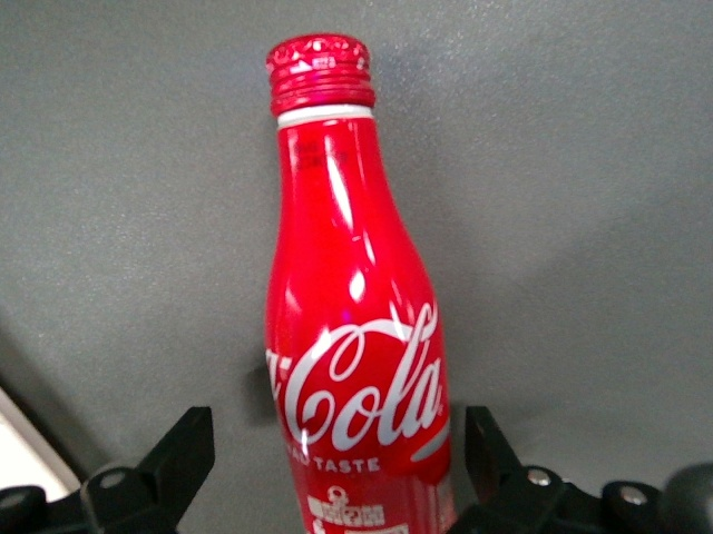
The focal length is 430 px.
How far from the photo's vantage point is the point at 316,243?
10.7cm

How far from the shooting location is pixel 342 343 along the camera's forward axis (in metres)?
0.103

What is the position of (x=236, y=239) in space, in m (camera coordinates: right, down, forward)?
(-0.044, -0.010, 0.149)

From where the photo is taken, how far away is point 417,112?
141mm

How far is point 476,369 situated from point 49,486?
0.164 metres

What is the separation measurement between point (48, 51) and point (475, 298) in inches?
6.53

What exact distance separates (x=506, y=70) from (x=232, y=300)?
12.1 cm

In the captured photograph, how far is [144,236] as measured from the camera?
0.492ft

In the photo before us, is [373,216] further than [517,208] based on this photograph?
No

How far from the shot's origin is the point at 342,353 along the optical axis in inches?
4.07

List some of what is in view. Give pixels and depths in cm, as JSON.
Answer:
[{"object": "glossy red coke bottle", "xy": [358, 334], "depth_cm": 10.3}]

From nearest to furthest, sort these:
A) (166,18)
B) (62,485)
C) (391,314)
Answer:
1. (391,314)
2. (166,18)
3. (62,485)

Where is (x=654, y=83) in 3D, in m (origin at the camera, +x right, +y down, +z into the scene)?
(0.095, -0.060, 0.138)

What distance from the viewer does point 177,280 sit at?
0.500 ft

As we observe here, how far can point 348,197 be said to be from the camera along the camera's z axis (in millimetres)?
108

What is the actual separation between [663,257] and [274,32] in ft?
0.498

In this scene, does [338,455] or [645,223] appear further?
[645,223]

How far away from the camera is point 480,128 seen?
0.465 ft
